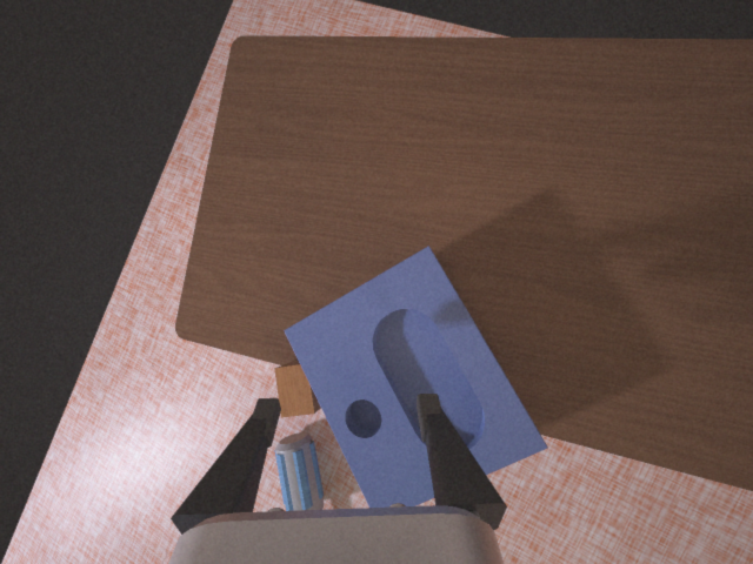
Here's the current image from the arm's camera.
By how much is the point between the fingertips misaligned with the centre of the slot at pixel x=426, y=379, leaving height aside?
3.3 cm.
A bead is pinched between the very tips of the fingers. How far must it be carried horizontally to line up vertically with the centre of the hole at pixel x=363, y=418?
2.1 cm.
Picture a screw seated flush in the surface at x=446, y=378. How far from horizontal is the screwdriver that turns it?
90°.
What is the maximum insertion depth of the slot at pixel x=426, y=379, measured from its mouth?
1.0 cm.
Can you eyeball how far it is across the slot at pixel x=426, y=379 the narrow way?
3.9 cm.
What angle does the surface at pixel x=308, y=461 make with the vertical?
22°.
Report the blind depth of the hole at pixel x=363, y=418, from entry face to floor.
1.1 cm.
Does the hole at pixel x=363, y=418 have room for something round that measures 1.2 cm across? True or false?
True.
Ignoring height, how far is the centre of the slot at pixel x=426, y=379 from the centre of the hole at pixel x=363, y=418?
4.3 cm.
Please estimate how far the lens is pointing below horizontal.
77°.
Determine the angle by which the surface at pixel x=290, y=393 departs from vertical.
90°.
